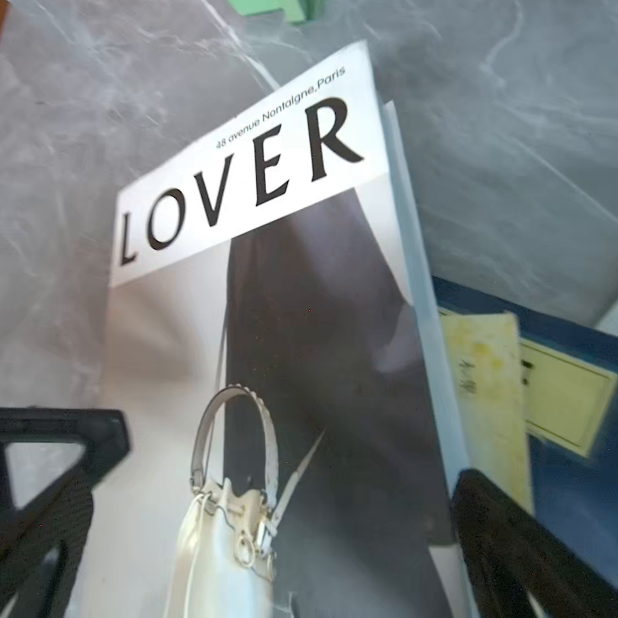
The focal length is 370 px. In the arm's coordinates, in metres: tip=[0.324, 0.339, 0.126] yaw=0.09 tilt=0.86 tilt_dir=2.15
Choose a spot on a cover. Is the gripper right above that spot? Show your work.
Cover: pixel (262, 292)
Where the gripper would land: (314, 465)
Gap right in the image ≈ -0.023 m
Gap up in the image ≈ 0.058 m
Image right, in the arm's axes = (cos(yaw), sin(yaw)) = (cos(0.09), sin(0.09)) = (0.996, 0.090)
Image up, in the arm's axes = (-sin(yaw), cos(yaw)) = (-0.090, 0.996)
Move = gap right × image right + gap up × image up = -0.023 × (0.996, 0.090) + 0.058 × (-0.090, 0.996) = (-0.028, 0.056) m
Target = tip + move = (0.324, 0.339) + (-0.028, 0.056) = (0.296, 0.395) m
Distance to move = √((-0.028)² + 0.056²) = 0.063 m
Lined up (within 0.02 m)? 0.063 ≥ 0.02, so no
